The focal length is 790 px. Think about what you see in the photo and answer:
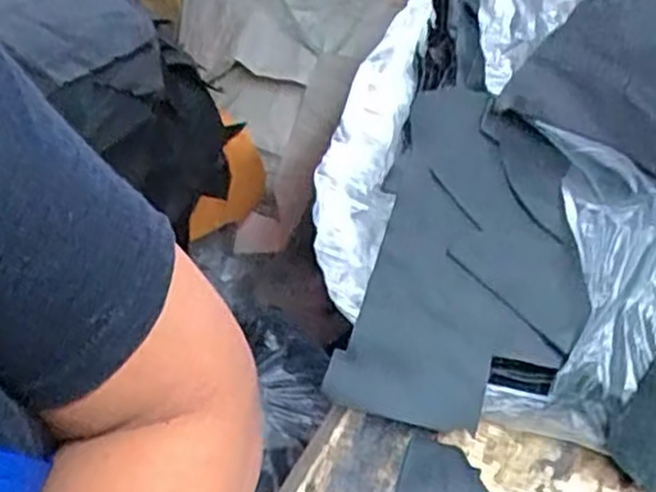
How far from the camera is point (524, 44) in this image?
1.529 ft

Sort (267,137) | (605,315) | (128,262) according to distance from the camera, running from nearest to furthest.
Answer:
(128,262), (605,315), (267,137)

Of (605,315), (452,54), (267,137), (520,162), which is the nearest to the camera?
(605,315)

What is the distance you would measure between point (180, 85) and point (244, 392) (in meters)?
0.65

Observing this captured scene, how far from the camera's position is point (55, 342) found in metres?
0.24

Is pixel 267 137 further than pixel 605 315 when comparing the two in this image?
Yes

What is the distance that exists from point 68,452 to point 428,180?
9.41 inches

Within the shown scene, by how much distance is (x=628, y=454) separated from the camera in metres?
0.38

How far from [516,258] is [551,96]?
91 millimetres

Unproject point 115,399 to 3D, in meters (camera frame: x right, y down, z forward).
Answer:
(-0.071, 0.052, 0.263)

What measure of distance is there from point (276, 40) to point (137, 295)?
3.350 feet

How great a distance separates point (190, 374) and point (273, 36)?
39.94 inches

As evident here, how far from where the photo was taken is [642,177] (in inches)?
15.53

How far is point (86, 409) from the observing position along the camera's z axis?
0.861 feet

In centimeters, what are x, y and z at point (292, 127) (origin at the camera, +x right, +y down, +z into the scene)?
(-5.5, -18.4, 122.4)

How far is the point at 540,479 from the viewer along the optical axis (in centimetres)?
39.5

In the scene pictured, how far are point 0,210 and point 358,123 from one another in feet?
1.10

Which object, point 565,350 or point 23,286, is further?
point 565,350

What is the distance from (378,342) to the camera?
406 millimetres

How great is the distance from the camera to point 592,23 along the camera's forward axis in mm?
489

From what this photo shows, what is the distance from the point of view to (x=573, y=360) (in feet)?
1.27

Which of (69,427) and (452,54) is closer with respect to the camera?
(69,427)

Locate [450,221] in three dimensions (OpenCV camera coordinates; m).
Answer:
(0.064, -0.013, 0.419)
